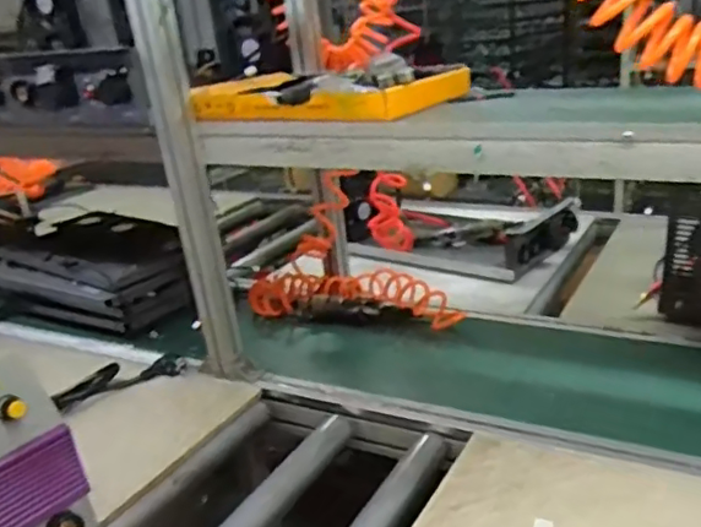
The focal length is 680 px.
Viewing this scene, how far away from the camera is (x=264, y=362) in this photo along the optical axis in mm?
1304

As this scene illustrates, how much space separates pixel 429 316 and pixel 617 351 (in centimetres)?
32.9

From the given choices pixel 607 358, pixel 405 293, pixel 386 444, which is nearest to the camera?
pixel 386 444

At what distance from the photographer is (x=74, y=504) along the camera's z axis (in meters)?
0.80

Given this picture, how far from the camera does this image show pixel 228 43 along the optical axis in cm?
149.3

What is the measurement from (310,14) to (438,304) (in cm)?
55.6

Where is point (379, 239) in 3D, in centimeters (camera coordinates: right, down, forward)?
(6.8, -5.2, 156.7)

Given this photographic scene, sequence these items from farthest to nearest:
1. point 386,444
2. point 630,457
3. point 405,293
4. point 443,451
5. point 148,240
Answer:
point 148,240 > point 405,293 > point 386,444 > point 443,451 > point 630,457

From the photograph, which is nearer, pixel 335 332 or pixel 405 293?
pixel 405 293

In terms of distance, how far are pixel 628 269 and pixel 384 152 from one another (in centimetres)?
70.7

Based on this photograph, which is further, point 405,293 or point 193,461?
point 405,293

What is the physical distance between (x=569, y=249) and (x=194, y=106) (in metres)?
0.91

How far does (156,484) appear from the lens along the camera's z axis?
90.1 cm

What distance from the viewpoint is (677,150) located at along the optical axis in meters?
0.69

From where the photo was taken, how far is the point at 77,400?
113.0 centimetres

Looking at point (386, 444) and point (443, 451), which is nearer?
point (443, 451)

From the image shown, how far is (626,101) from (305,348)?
2.378 feet

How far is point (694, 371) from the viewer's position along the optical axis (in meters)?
1.05

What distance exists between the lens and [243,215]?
2.21m

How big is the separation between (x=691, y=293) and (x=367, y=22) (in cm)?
73.2

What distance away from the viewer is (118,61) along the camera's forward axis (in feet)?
3.31

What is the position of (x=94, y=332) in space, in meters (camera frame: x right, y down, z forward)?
(-0.494, 0.138, 1.379)

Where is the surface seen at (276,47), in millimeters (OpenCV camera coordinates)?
(-143, -427, 1430)
